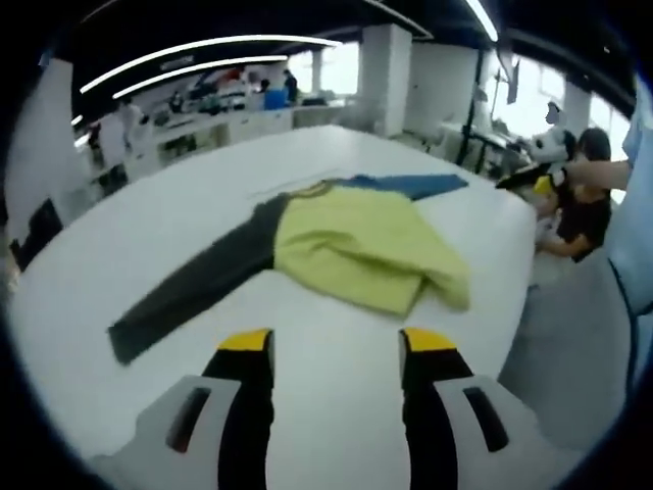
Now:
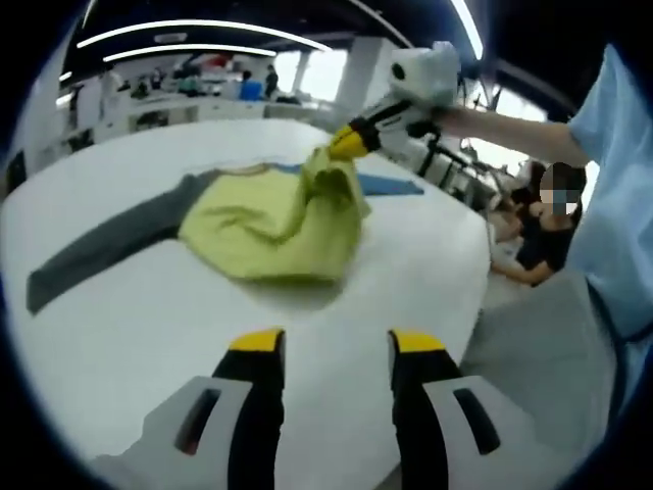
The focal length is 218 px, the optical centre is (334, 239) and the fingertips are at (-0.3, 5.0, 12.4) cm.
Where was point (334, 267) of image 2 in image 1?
[420, 275]
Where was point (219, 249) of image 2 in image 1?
[320, 274]
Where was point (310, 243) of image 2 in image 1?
[401, 258]
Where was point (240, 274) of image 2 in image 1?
[348, 295]
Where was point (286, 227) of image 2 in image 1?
[371, 244]
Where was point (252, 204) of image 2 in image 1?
[332, 226]
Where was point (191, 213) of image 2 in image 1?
[279, 243]
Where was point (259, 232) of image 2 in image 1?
[349, 252]
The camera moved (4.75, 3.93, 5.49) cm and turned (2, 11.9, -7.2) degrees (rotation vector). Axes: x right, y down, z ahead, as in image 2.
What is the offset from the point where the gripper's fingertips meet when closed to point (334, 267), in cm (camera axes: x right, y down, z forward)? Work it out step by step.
In image 1: (420, 275)
Lens distortion: too large to triangulate
Depth ≈ 23.4 cm
Right of the camera = (x - centre x) × depth / focal length = (334 - 334) × 23.4 / 218 = 0.0 cm
Down from the camera = (y - centre y) × depth / focal length = (267 - 239) × 23.4 / 218 = 3.0 cm
Offset = (right, down, depth) - fingertips = (0.0, 3.0, 23.4) - (-0.3, 5.0, 12.4) = (0.3, -2.0, 11.0) cm
Would the fingertips close on that exact spot? no
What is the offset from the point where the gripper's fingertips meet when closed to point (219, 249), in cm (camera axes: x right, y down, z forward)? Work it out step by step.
In image 1: (320, 274)
Lens distortion: too large to triangulate
Depth ≈ 23.0 cm
Right of the camera ≈ -13.5 cm
Down from the camera ≈ 1.1 cm
Offset = (right, down, depth) - fingertips = (-13.5, 1.1, 23.0) - (-0.3, 5.0, 12.4) = (-13.2, -3.9, 10.6) cm
Would the fingertips close on that exact spot? no
